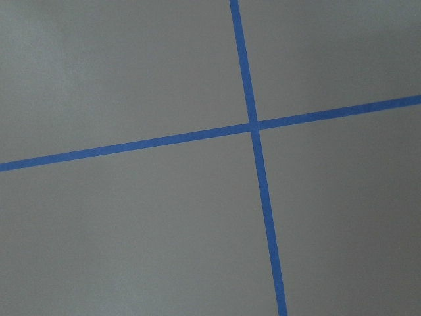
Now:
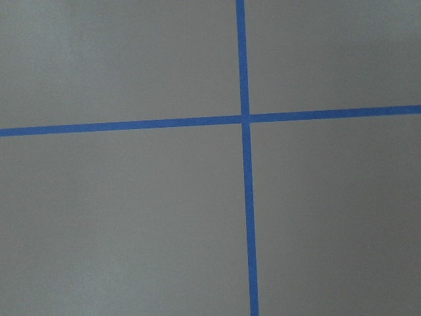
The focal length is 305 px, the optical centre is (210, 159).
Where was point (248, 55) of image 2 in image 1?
[250, 61]
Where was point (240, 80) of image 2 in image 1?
[244, 87]
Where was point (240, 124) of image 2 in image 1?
[249, 133]
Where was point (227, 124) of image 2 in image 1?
[236, 134]
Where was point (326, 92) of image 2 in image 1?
[335, 90]
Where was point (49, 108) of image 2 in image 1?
[49, 137]
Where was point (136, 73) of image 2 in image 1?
[136, 91]
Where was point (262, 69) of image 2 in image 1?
[265, 73]
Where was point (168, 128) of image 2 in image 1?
[174, 144]
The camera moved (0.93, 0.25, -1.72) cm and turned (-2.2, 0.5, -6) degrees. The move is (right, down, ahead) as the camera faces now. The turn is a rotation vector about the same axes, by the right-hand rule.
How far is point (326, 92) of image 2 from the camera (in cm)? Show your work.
In image 1: (335, 90)
Lens distortion: small
With the camera's turn undone = (335, 90) rotated by (2.2, -0.5, 6) degrees = (340, 91)
Parallax in x = 340 - 326 = 14 px
Pixels from centre = 340 - 210 = 130 px
Depth = (focal length * move right - pixels from centre * move ahead) / parallax = (305 * 0.93 - 130 * (-1.72)) / 14 = (283.65 - (-223.6)) / 14 = 507.25 / 14 = 36.2 cm
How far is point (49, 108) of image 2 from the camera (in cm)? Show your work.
In image 1: (49, 137)
Lens distortion: small
With the camera's turn undone = (49, 137) rotated by (2.2, -0.5, 6) degrees = (49, 108)
Parallax in x = 49 - 49 = 0 px, too small to triangulate
Estimated depth: about 38.9 cm
